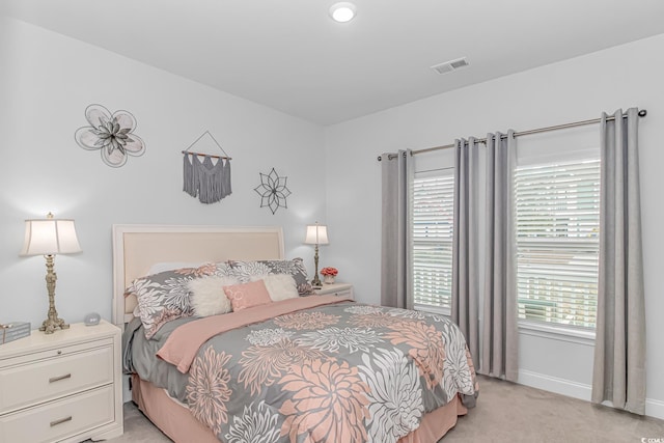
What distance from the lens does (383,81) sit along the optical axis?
3420 mm

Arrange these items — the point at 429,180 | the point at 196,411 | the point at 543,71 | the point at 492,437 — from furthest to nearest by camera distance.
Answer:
the point at 429,180, the point at 543,71, the point at 492,437, the point at 196,411

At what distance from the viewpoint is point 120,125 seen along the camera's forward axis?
292 cm

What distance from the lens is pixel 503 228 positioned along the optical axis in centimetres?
319

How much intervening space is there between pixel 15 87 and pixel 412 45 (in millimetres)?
2743

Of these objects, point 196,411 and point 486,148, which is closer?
point 196,411

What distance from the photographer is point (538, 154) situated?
3.14m

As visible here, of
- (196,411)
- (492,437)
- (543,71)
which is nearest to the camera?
(196,411)

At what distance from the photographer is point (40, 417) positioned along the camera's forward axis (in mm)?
2115

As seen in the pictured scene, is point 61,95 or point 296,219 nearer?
point 61,95

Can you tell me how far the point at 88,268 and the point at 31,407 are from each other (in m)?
0.95

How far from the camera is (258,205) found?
13.0 feet

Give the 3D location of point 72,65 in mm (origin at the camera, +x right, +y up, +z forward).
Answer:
(-1885, 1129, 2676)

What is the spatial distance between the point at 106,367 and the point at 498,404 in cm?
277

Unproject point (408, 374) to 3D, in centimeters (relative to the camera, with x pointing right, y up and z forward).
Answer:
(40, -80, 194)

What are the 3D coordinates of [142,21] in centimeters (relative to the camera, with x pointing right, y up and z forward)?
(-126, 133, 246)

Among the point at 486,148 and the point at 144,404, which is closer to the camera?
the point at 144,404

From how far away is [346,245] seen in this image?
4.58 m

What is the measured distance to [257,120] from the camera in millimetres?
3980

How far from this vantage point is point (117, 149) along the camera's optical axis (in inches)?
114

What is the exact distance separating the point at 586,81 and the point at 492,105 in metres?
0.72

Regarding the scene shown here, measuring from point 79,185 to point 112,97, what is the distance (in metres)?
0.74

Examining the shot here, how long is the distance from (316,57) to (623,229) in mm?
2616
